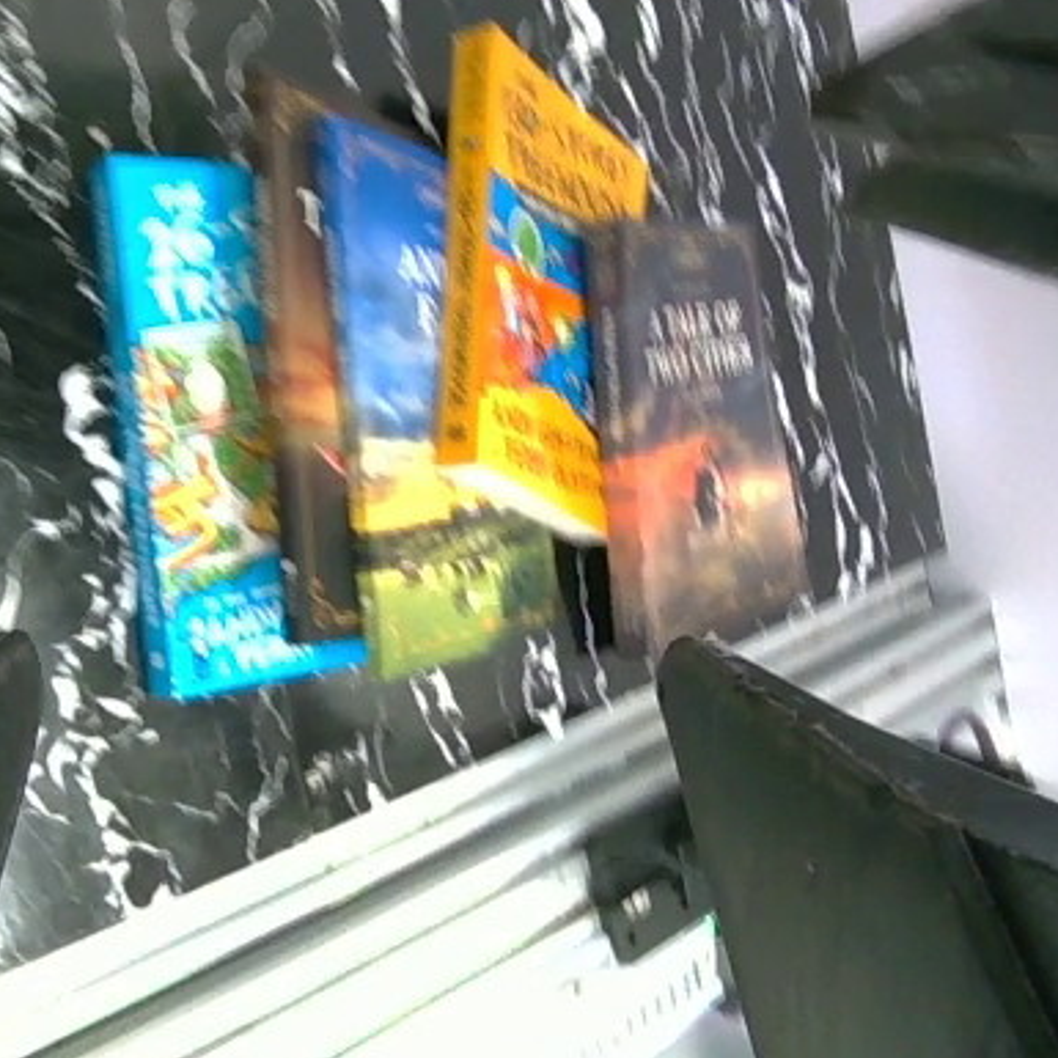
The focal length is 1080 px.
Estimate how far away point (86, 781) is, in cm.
38.8
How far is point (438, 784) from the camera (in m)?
0.48
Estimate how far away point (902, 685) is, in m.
0.69
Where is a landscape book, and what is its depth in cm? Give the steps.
Position in the image: (177, 221)
Endpoints: (152, 158), (257, 683)
Size in pixels = sqrt((257 - 152)^2 + (683 - 158)^2) = 535 px
Physical size: about 19.8 cm
Depth = focal length * physical size / size in pixels = 1080 * 19.8 / 535 = 40.0 cm
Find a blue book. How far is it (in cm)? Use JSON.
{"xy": [457, 575], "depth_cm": 43.2}
